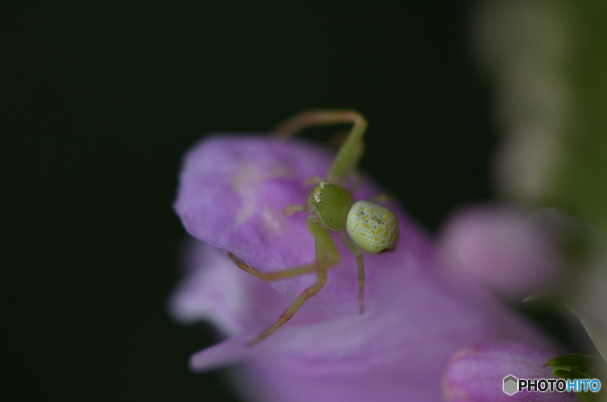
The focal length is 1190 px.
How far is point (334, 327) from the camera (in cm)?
4.8
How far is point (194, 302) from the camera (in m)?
0.054
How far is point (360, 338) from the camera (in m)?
0.048
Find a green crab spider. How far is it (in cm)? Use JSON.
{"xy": [332, 214], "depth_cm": 5.5}
